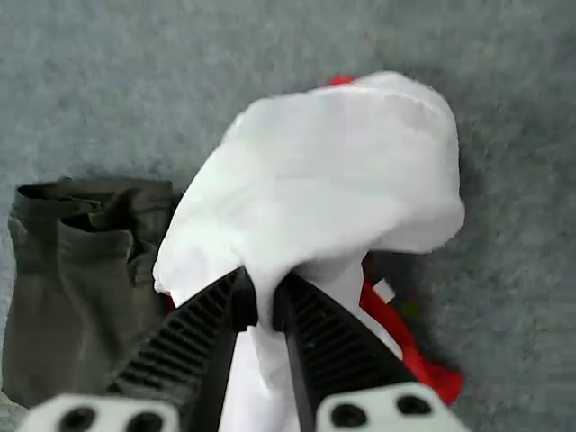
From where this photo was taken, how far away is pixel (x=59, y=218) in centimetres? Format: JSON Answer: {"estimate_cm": 29.0}
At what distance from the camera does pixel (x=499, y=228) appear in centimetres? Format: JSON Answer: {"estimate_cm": 25.0}
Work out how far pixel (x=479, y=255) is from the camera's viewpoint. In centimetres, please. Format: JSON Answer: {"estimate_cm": 25.4}
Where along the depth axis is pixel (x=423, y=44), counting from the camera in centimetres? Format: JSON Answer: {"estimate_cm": 25.9}
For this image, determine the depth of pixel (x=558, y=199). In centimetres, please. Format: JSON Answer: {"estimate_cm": 24.0}
